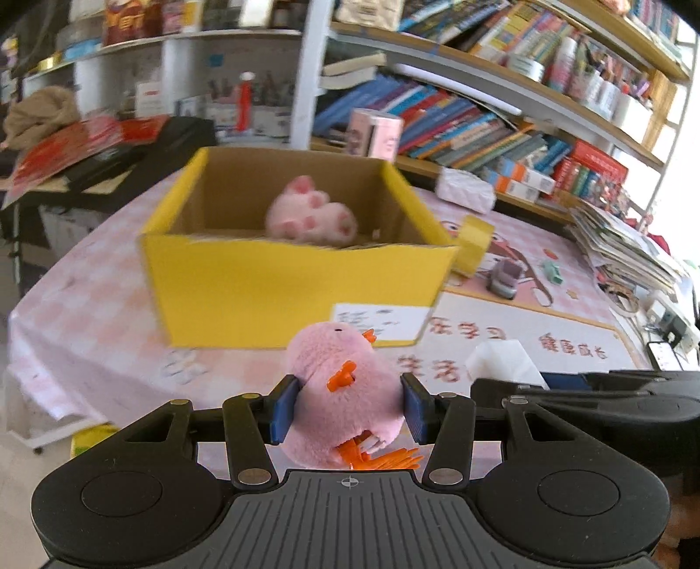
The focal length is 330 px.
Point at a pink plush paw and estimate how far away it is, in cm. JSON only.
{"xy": [313, 217], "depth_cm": 36.6}
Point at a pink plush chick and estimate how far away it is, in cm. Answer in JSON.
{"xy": [346, 394], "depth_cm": 12.2}
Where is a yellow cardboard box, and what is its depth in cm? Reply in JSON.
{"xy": [285, 298], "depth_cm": 24.9}
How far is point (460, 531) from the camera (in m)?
0.04
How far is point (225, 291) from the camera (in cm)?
23.2
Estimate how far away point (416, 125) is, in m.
0.68
